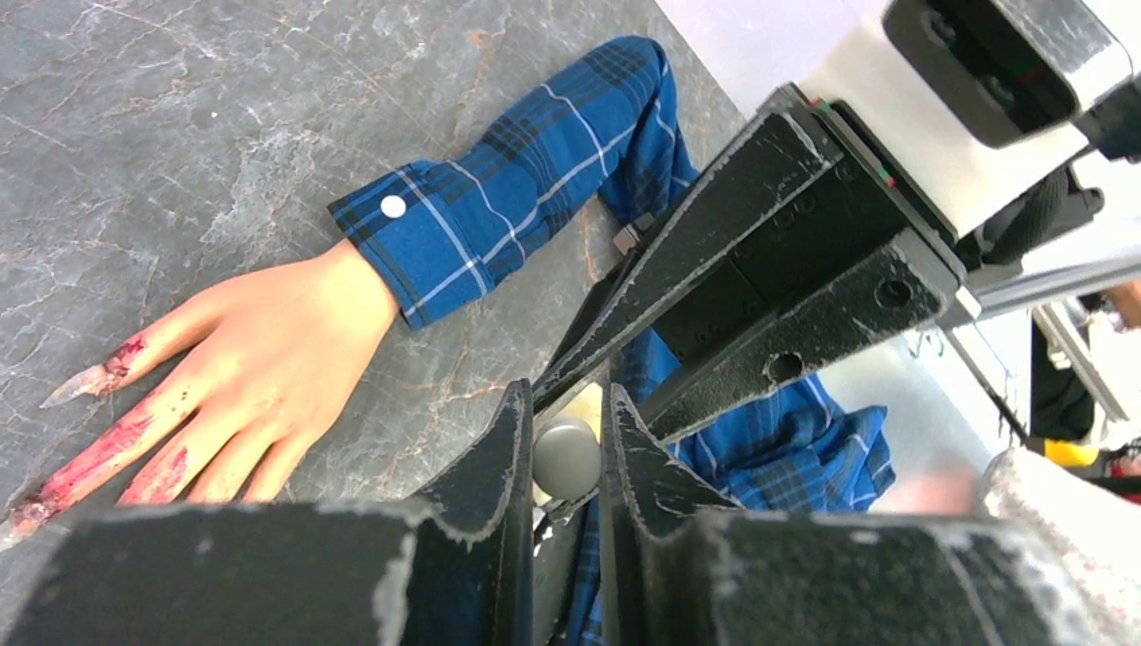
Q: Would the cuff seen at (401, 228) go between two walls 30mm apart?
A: No
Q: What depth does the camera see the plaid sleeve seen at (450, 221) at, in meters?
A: 0.32m from the camera.
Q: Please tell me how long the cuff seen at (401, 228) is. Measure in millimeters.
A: Probably 82mm.
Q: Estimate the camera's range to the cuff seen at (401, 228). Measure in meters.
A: It's about 0.31m away.
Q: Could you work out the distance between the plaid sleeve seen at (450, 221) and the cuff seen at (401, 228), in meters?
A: About 0.03m.
